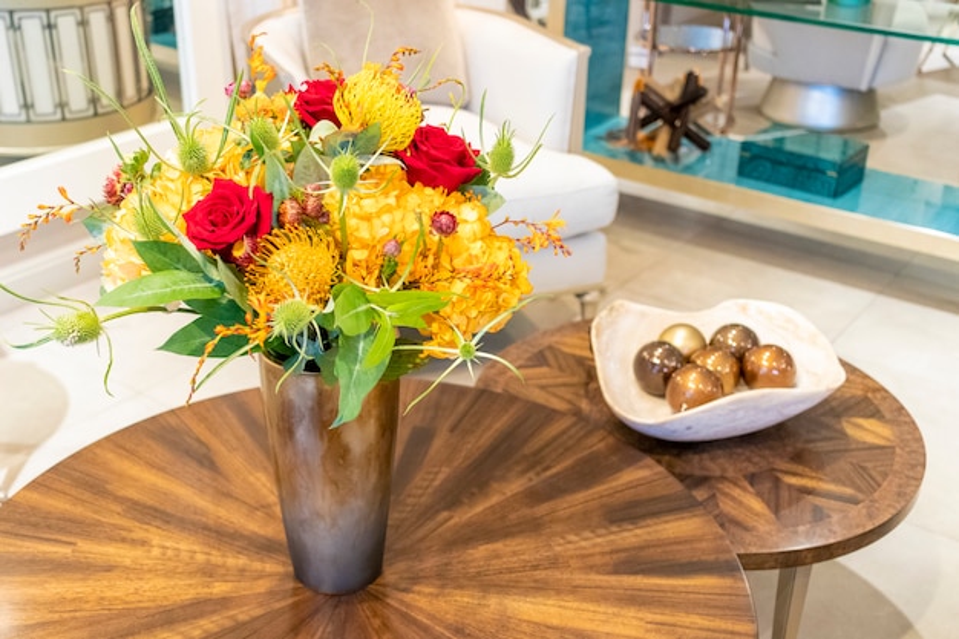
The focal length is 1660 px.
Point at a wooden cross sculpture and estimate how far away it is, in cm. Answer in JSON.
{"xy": [667, 115], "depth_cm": 376.0}
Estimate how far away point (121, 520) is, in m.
1.812
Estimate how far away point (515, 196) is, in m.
2.839
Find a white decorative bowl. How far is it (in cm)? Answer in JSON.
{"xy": [725, 409], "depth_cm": 204.7}
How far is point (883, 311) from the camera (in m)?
3.255
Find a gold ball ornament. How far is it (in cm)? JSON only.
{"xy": [768, 367], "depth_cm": 216.4}
